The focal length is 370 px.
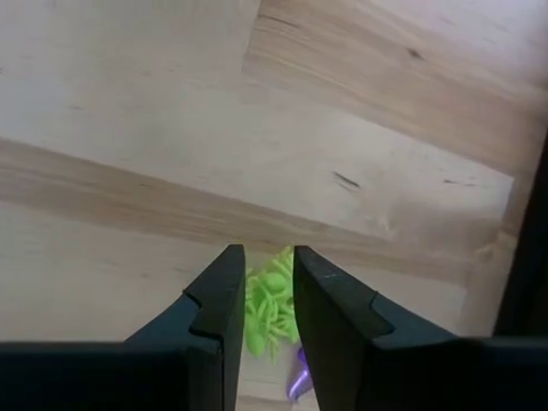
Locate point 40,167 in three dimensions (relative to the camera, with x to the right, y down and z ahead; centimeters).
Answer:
(-7.4, -1.2, 11.0)

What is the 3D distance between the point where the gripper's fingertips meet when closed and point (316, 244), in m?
0.040

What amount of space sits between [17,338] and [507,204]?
206 millimetres

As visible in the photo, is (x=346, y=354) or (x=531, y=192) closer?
(x=346, y=354)

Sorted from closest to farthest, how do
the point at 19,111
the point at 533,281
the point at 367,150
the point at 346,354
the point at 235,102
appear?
the point at 346,354 → the point at 19,111 → the point at 235,102 → the point at 367,150 → the point at 533,281

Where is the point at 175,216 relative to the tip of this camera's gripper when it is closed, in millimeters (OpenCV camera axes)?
(-35, -14, 17)

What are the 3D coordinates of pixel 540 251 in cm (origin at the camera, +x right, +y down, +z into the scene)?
(12.0, 2.1, 17.7)

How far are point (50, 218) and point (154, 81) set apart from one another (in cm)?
5.6

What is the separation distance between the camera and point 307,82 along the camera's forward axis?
140mm

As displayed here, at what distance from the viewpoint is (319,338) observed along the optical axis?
84mm

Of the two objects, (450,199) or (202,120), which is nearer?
(202,120)

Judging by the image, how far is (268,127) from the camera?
13.6cm

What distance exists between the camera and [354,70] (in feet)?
0.479

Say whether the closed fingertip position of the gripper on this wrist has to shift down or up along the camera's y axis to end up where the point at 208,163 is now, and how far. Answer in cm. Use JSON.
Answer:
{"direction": "up", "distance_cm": 3.2}

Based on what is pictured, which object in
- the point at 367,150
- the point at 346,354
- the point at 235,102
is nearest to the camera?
the point at 346,354

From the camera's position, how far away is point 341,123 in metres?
0.146

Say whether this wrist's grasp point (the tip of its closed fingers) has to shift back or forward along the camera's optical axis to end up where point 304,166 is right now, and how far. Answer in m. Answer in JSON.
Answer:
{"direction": "forward", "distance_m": 0.032}

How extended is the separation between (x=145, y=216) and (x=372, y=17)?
11.5 centimetres

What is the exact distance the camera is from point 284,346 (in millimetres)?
145

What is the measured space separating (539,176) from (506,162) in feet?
0.066

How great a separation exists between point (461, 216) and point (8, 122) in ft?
0.587

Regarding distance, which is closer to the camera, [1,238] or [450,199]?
[1,238]

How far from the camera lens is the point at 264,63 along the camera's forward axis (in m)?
0.133

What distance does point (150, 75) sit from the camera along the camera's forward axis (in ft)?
0.392

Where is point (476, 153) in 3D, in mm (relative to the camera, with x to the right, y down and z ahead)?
(89, -23, 170)

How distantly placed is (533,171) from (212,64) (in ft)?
0.515

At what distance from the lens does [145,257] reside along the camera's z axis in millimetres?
124
